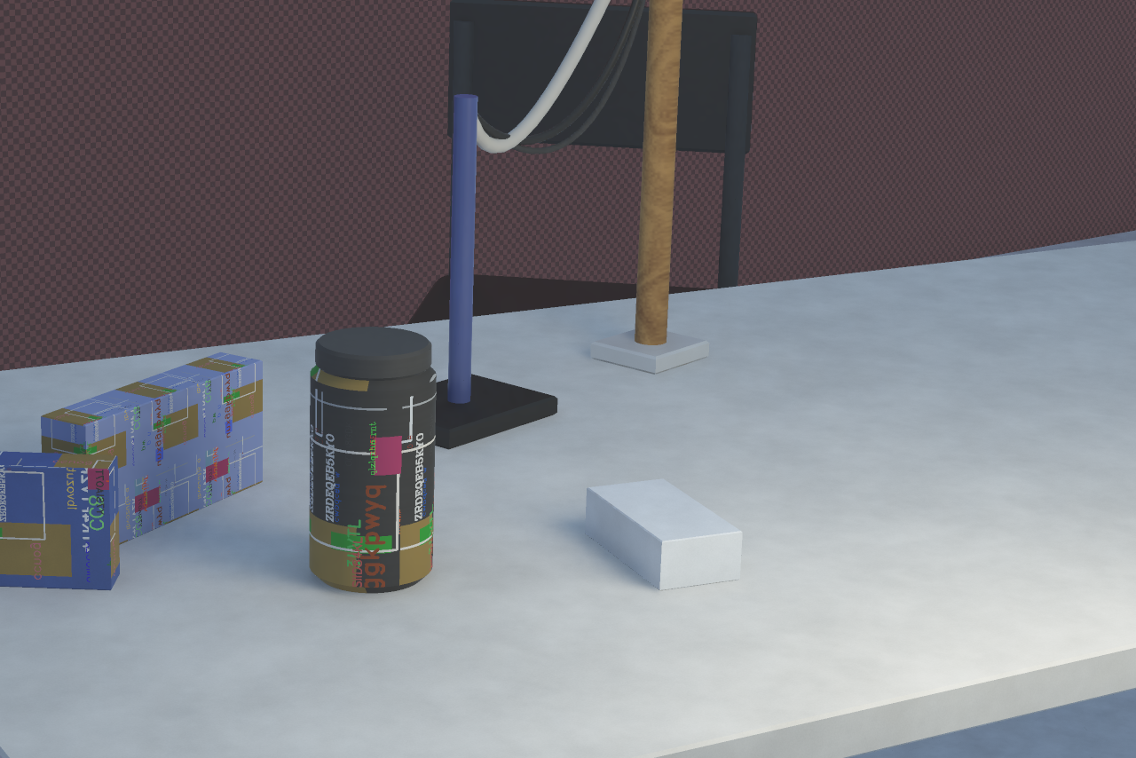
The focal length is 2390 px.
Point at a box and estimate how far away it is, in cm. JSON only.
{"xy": [171, 438], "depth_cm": 152.2}
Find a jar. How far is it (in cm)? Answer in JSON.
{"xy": [372, 459], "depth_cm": 140.1}
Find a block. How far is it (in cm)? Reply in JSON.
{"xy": [663, 534], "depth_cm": 145.3}
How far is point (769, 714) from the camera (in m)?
1.281
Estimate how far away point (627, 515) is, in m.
1.484
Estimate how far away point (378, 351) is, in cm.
139.7
